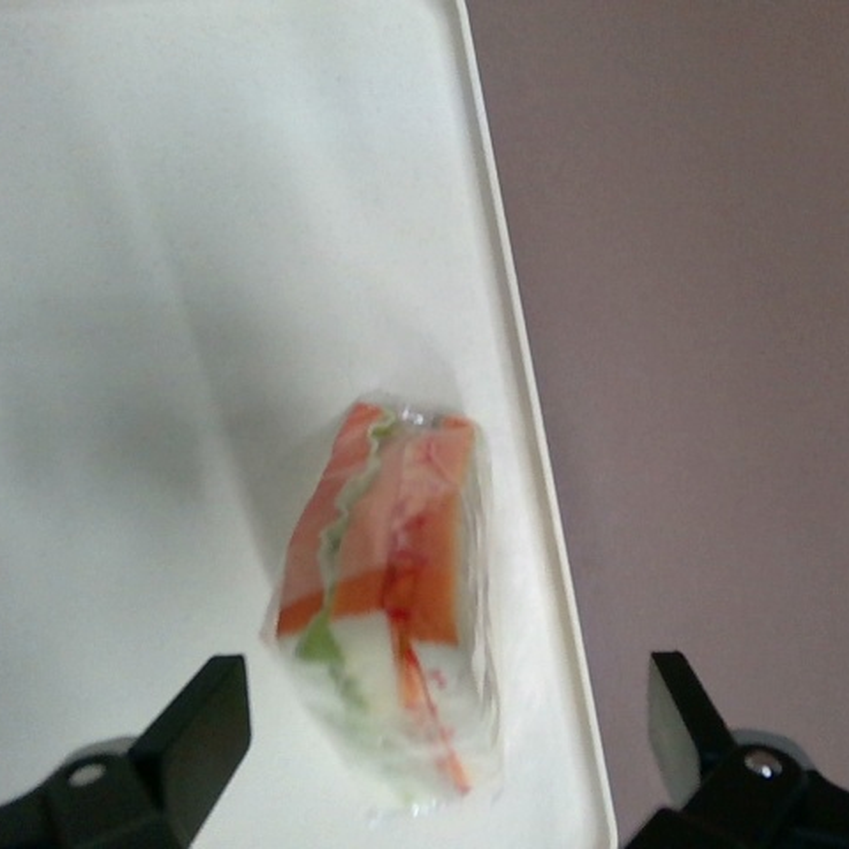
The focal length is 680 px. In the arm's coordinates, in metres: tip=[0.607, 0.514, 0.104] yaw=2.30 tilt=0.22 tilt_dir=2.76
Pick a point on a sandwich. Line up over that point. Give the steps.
Sandwich: at (390, 591)
Going straight down, the gripper lands at: (451, 650)
Gap right in the image ≈ -0.014 m
Gap up in the image ≈ 0.015 m
Image right, in the arm's axes = (cos(yaw), sin(yaw)) = (cos(2.30), sin(2.30)) = (-0.666, 0.746)
Image up, in the arm's axes = (-sin(yaw), cos(yaw)) = (-0.746, -0.666)
Move = gap right * image right + gap up * image up = -0.014 * (-0.666, 0.746) + 0.015 * (-0.746, -0.666) = (-0.002, -0.020) m
Target = tip + move = (0.607, 0.514) + (-0.002, -0.020) = (0.605, 0.494) m
Length of the move = sqrt((-0.002)^2 + (-0.020)^2) = 0.02010 m
Already lined up (within 0.02 m)? 0.02010 >= 0.02, so no
